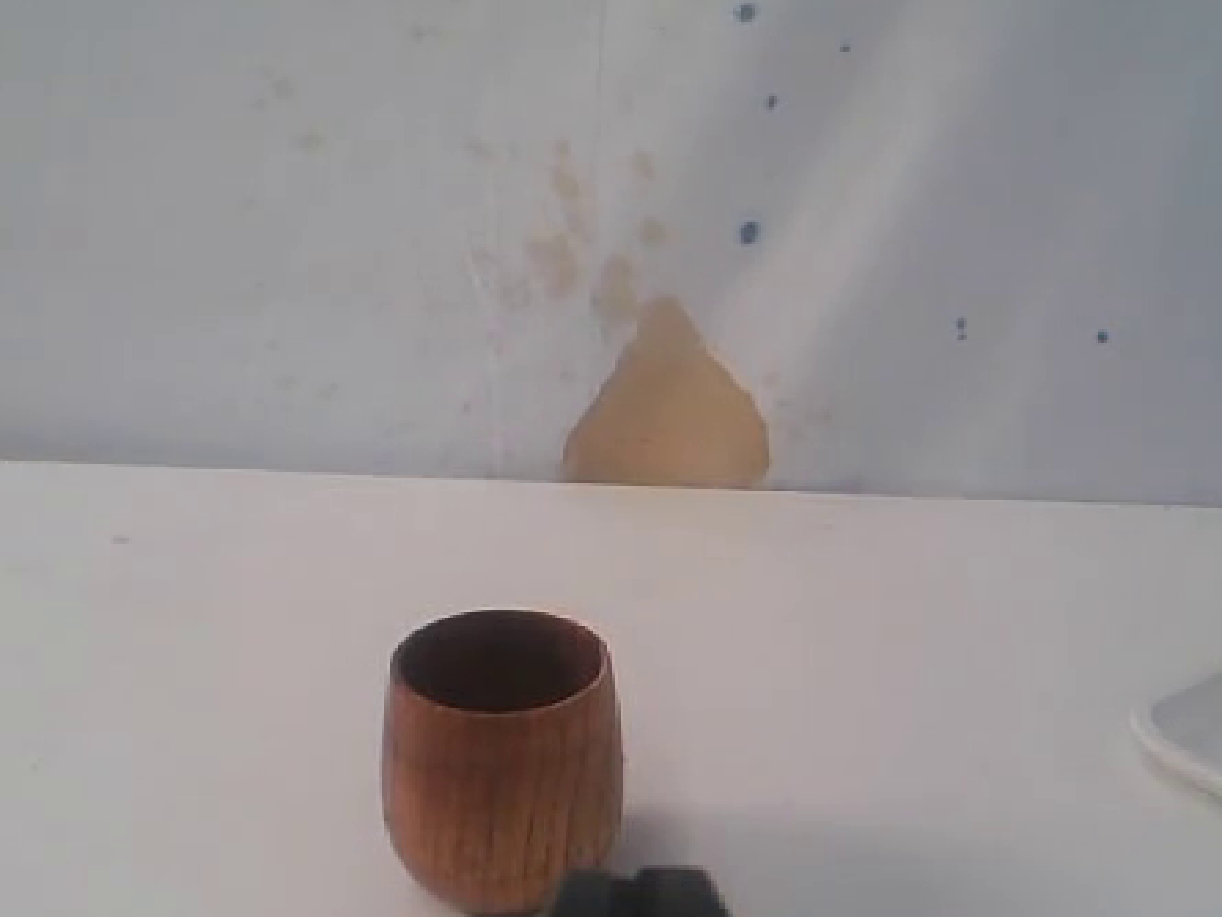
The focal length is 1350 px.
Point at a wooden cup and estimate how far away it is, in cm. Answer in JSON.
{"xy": [470, 844], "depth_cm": 38.5}
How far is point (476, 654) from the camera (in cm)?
42.9
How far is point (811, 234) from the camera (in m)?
0.662
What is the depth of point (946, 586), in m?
0.624
